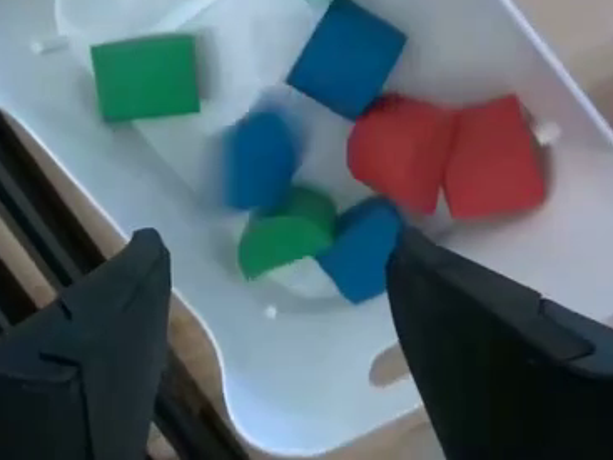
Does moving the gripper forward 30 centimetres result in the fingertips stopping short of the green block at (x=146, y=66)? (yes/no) no
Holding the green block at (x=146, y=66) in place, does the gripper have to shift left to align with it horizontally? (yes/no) yes
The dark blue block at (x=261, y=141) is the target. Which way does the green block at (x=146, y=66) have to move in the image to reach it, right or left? right
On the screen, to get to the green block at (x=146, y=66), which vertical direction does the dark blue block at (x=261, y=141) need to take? up
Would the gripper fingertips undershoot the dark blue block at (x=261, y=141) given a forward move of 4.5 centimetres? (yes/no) yes
